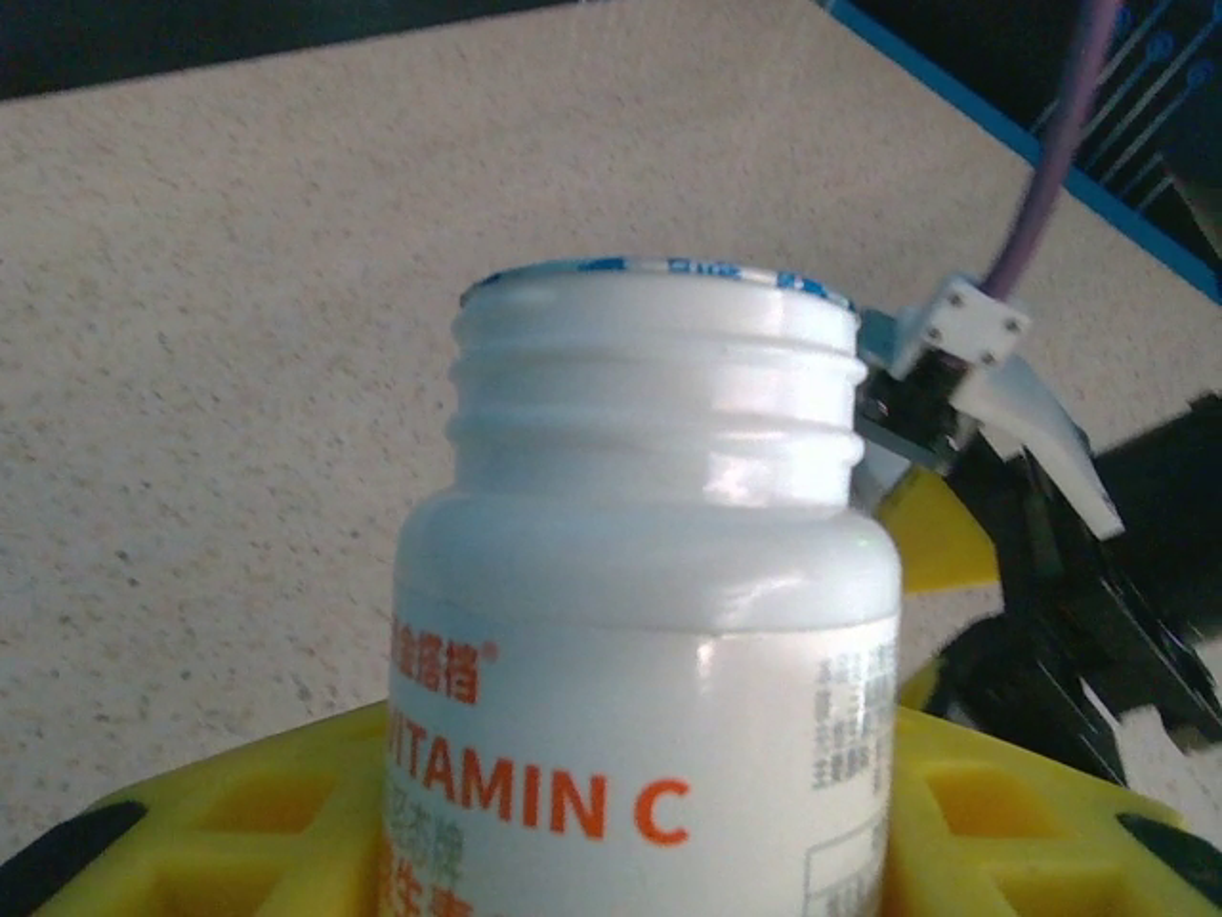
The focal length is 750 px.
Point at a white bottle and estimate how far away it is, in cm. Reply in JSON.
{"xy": [646, 597], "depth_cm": 5.1}
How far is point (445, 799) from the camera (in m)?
0.055
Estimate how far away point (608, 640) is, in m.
0.051
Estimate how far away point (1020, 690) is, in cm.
16.4
